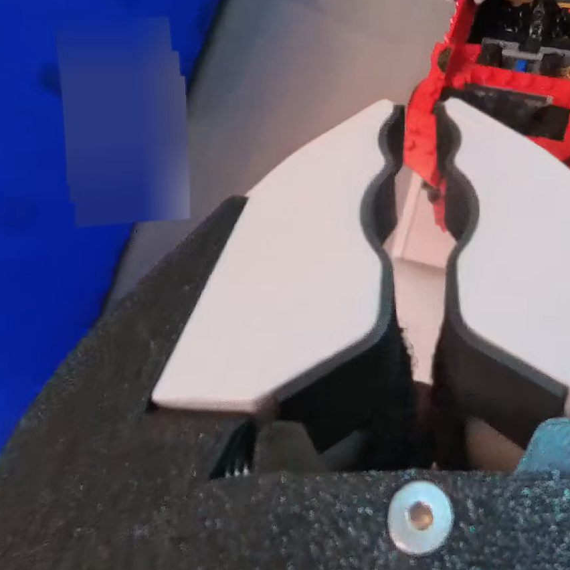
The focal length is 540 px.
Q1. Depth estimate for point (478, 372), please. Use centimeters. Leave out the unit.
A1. 7.2

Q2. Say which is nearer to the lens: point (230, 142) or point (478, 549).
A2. point (478, 549)

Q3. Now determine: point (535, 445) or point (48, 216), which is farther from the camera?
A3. point (48, 216)

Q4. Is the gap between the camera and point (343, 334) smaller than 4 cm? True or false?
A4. False.

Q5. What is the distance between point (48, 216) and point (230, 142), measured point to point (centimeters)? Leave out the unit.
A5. 7.7

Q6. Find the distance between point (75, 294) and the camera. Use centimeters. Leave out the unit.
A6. 25.1

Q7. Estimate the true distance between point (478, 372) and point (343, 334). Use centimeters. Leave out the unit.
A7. 1.8

